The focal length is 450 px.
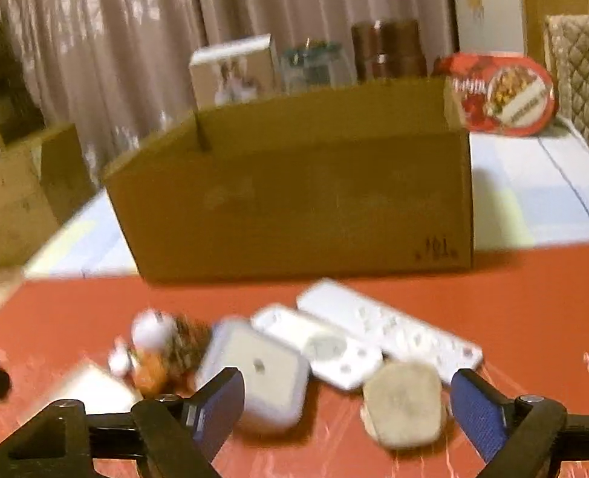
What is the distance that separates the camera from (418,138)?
1.055 ft

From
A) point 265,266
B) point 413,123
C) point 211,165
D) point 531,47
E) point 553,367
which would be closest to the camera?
point 553,367

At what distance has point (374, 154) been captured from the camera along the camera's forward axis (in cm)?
33.7

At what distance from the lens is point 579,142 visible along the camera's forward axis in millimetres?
576

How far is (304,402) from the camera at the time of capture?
0.29 m

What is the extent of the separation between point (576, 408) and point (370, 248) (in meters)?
0.21

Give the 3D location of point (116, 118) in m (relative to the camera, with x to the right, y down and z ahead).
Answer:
(-0.767, -0.518, 1.786)

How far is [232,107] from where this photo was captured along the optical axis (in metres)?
0.57

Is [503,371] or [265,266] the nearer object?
[503,371]

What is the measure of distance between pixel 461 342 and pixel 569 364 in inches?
3.14

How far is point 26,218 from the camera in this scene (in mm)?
1215

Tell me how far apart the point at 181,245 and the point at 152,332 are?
12.2 cm

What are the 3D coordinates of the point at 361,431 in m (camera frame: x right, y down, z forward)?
(0.040, 0.118, 0.259)

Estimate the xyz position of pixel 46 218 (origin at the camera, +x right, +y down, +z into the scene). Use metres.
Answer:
(-0.742, -0.071, 1.209)

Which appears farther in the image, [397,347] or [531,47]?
[531,47]

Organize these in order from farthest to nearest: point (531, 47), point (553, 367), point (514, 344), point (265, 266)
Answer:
point (531, 47) → point (265, 266) → point (514, 344) → point (553, 367)

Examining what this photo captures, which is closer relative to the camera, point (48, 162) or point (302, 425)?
point (302, 425)

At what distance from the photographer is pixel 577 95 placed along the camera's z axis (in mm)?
633

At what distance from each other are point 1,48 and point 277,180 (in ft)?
6.86

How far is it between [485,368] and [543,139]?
471 mm

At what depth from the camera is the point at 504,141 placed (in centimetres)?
61.7

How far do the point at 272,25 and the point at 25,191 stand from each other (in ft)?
3.29

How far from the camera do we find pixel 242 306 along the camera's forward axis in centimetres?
40.7
